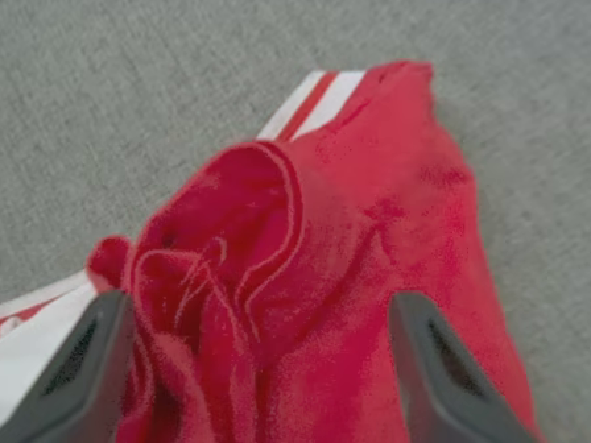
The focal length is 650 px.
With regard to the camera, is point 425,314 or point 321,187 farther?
point 321,187

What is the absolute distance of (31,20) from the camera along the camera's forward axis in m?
0.214

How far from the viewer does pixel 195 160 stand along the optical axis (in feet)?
0.606

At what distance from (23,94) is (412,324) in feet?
0.524

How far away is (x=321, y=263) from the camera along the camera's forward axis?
150 millimetres

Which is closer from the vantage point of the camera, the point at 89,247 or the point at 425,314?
the point at 425,314

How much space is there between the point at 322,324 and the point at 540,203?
0.063 m

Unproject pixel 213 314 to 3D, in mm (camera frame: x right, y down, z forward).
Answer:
(-19, 21, 144)

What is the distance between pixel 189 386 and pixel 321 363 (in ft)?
0.107

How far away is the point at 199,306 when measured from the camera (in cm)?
14.6

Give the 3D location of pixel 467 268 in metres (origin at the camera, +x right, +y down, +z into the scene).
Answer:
(0.040, 0.011, 0.154)

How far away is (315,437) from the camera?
147 millimetres

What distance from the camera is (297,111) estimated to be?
17.4 centimetres

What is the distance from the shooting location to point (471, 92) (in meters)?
0.179

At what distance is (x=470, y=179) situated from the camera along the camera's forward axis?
16.4 centimetres

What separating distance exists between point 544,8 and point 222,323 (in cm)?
12.6

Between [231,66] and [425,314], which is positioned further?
[231,66]

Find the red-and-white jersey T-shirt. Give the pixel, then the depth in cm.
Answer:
[331, 201], 15.4 cm
